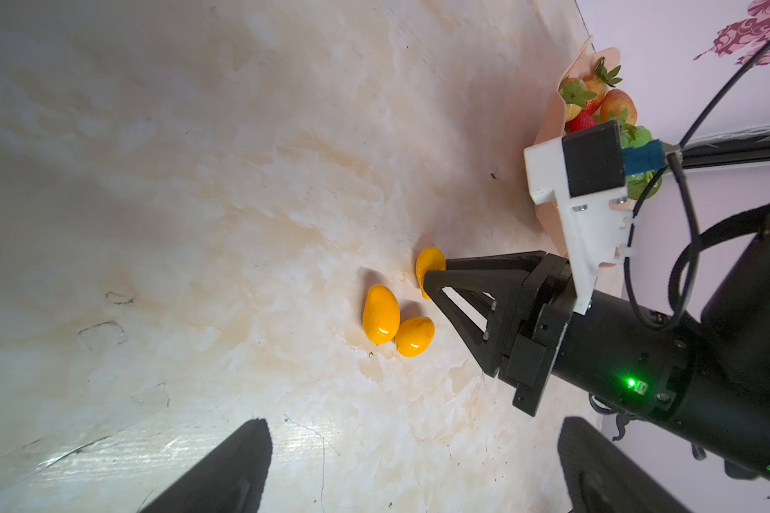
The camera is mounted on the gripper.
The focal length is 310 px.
the yellow-orange tomato at column 415, row 334 approach depth from fingertips: 0.119 meters
sideways offset of the yellow-orange tomato at column 415, row 334 from fingertips: right by 0.004 meters
